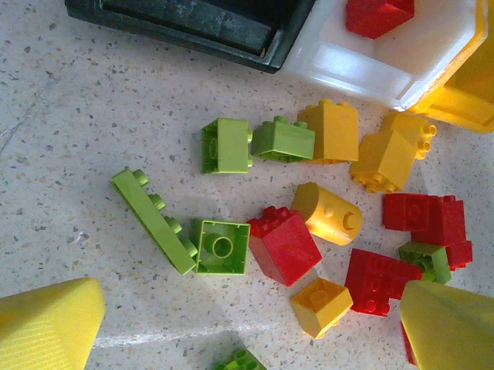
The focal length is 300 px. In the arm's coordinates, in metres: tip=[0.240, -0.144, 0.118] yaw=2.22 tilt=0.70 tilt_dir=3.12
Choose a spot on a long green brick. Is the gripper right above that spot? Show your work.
Long green brick: at (164, 229)
Spot straight below the gripper: (186, 254)
Error right in the picture ≈ -0.012 m
Error up in the picture ≈ 0.014 m
Picture right, in the arm's axes = (cos(yaw), sin(yaw)) = (cos(2.22), sin(2.22)) = (-0.605, 0.797)
Picture up, in the arm's axes = (-sin(yaw), cos(yaw)) = (-0.797, -0.605)
Move = error right × picture right + error up × picture up = -0.012 × (-0.605, 0.797) + 0.014 × (-0.797, -0.605) = (-0.004, -0.018) m
Target = tip + move = (0.240, -0.144) + (-0.004, -0.018) = (0.236, -0.162) m
Distance to move = √((-0.004)² + (-0.018)²) = 0.018 m
Lined up (within 0.02 m)? 0.018 < 0.02, so yes
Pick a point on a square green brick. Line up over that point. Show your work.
Square green brick: at (282, 142)
Spot straight below the gripper: (186, 254)
Error right in the picture ≈ 0.060 m
Error up in the picture ≈ 0.066 m
Picture right, in the arm's axes = (cos(yaw), sin(yaw)) = (cos(2.22), sin(2.22)) = (-0.605, 0.797)
Picture up, in the arm's axes = (-sin(yaw), cos(yaw)) = (-0.797, -0.605)
Move = error right × picture right + error up × picture up = 0.060 × (-0.605, 0.797) + 0.066 × (-0.797, -0.605) = (-0.089, 0.008) m
Target = tip + move = (0.240, -0.144) + (-0.089, 0.008) = (0.151, -0.136) m
Distance to move = √((-0.089)² + 0.008²) = 0.089 m
Lined up to begin with (within 0.02 m)? 0.089 ≥ 0.02, so no
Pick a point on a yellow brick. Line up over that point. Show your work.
Yellow brick: at (323, 302)
Spot straight below the gripper: (186, 254)
Error right in the picture ≈ 0.097 m
Error up in the picture ≈ -0.041 m
Picture right, in the arm's axes = (cos(yaw), sin(yaw)) = (cos(2.22), sin(2.22)) = (-0.605, 0.797)
Picture up, in the arm's axes = (-sin(yaw), cos(yaw)) = (-0.797, -0.605)
Move = error right × picture right + error up × picture up = 0.097 × (-0.605, 0.797) + (-0.041) × (-0.797, -0.605) = (-0.026, 0.102) m
Target = tip + move = (0.240, -0.144) + (-0.026, 0.102) = (0.214, -0.042) m
Distance to move = √((-0.026)² + 0.102²) = 0.105 m
Lined up to begin with (within 0.02 m)? 0.105 ≥ 0.02, so no
